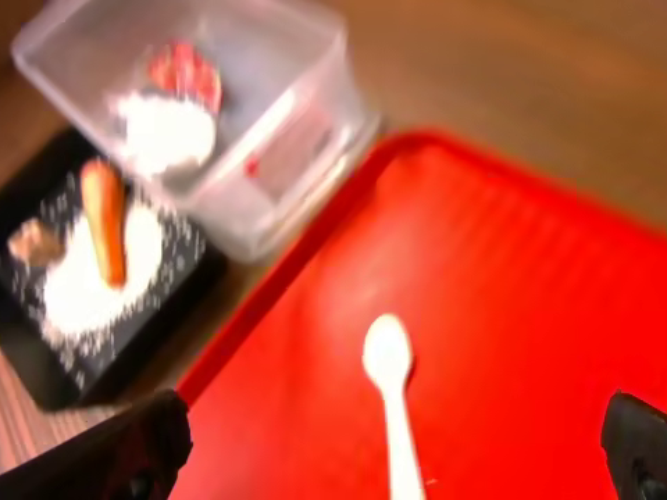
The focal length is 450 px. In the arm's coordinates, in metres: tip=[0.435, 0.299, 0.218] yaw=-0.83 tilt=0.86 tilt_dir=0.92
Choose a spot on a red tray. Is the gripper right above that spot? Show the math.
Red tray: at (564, 278)
Where the gripper would land: (465, 436)
Offset right in the picture ≈ 0.077 m
Offset up in the picture ≈ 0.105 m
Picture right, in the arm's axes = (cos(yaw), sin(yaw)) = (cos(-0.83), sin(-0.83)) = (0.675, -0.738)
Picture up, in the arm's axes = (-sin(yaw), cos(yaw)) = (0.738, 0.675)
Move = offset right × picture right + offset up × picture up = 0.077 × (0.675, -0.738) + 0.105 × (0.738, 0.675) = (0.129, 0.014) m
Goal = tip + move = (0.435, 0.299) + (0.129, 0.014) = (0.564, 0.313) m
Distance to move = √(0.129² + 0.014²) = 0.130 m
Lined up (within 0.02 m)? 0.130 ≥ 0.02, so no
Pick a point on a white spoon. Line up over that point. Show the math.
White spoon: at (398, 389)
Where the gripper would land: (465, 436)
Offset right in the picture ≈ -0.046 m
Offset up in the picture ≈ 0.031 m
Picture right, in the arm's axes = (cos(yaw), sin(yaw)) = (cos(-0.83), sin(-0.83)) = (0.675, -0.738)
Picture up, in the arm's axes = (-sin(yaw), cos(yaw)) = (0.738, 0.675)
Move = offset right × picture right + offset up × picture up = -0.046 × (0.675, -0.738) + 0.031 × (0.738, 0.675) = (-0.008, 0.055) m
Goal = tip + move = (0.435, 0.299) + (-0.008, 0.055) = (0.427, 0.354) m
Distance to move = √((-0.008)² + 0.055²) = 0.056 m
Lined up already (within 0.02 m)? 0.056 ≥ 0.02, so no
